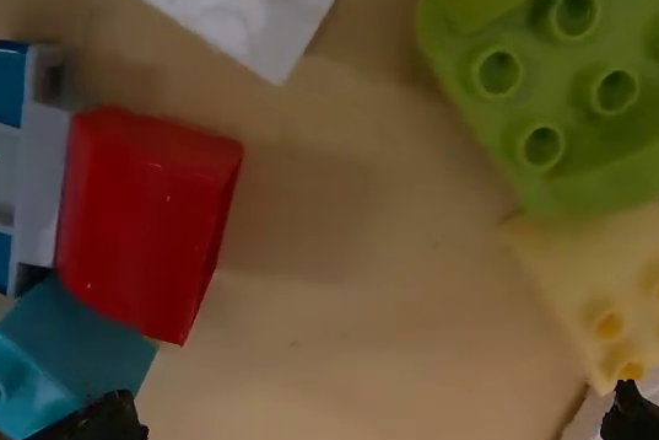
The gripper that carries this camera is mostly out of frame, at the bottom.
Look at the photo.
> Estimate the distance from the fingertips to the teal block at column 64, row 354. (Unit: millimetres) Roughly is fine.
About 62 millimetres from the teal block at column 64, row 354.
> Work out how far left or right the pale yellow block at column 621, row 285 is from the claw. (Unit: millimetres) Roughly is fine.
About 57 millimetres to the right, I think.
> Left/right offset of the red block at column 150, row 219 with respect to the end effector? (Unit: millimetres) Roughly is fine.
From here, 37 millimetres to the left.
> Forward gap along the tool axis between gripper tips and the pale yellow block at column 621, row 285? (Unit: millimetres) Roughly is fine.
About 23 millimetres along the axis.
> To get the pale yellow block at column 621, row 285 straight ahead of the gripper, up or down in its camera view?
Up.
